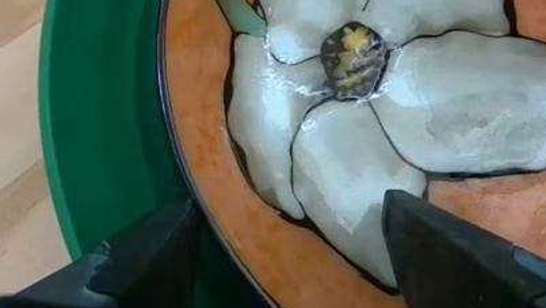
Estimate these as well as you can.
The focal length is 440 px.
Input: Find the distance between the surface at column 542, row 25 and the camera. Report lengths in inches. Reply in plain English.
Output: Along the camera's viewing axis, the surface at column 542, row 25 is 6.0in out.
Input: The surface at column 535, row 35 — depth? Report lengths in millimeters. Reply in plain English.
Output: The camera sees the surface at column 535, row 35 at a depth of 151mm.
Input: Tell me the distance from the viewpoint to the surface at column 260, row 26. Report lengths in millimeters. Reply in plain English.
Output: The distance between the lens and the surface at column 260, row 26 is 142mm.
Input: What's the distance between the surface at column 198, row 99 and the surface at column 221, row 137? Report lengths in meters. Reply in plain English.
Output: The segment joining the surface at column 198, row 99 and the surface at column 221, row 137 has a length of 0.013m.
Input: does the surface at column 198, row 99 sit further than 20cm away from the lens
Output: no
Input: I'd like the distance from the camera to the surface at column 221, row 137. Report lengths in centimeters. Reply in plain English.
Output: Looking through the camera, the surface at column 221, row 137 is about 12.8cm away.
